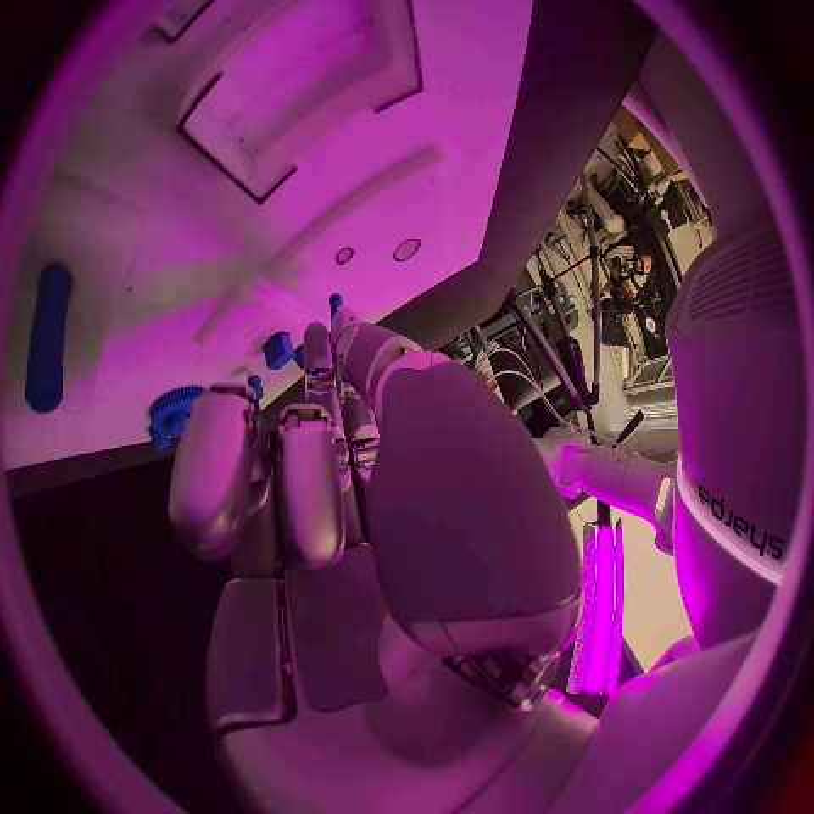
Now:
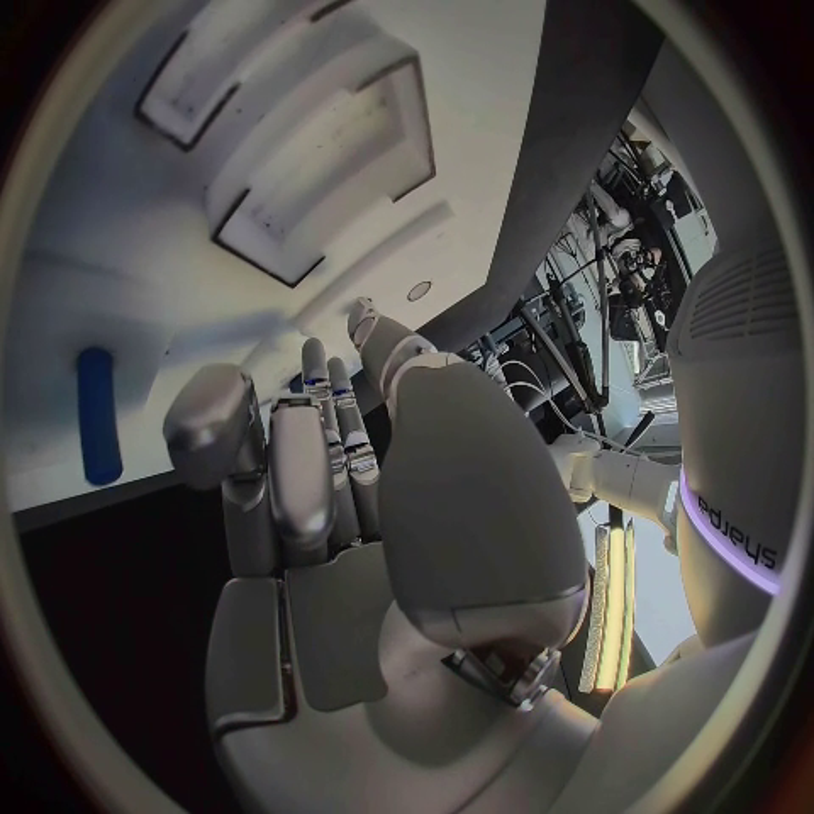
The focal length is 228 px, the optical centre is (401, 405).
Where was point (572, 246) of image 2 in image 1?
[565, 250]
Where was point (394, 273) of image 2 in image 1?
[379, 221]
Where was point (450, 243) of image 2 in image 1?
[440, 198]
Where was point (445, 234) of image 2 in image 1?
[435, 185]
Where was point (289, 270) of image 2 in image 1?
[257, 179]
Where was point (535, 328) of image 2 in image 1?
[526, 322]
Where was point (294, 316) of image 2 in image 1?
[269, 259]
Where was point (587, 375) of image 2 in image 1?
[579, 373]
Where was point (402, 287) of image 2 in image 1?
[389, 241]
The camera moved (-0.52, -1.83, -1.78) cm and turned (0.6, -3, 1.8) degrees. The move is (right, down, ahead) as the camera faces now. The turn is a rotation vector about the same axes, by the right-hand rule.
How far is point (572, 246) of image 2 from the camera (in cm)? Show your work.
Match in image 1: (565, 250)
Lens distortion: too large to triangulate
Estimated depth ≈ 213.4 cm
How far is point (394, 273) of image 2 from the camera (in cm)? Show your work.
Match in image 1: (379, 221)
Lens distortion: too large to triangulate
Estimated depth ≈ 14.1 cm
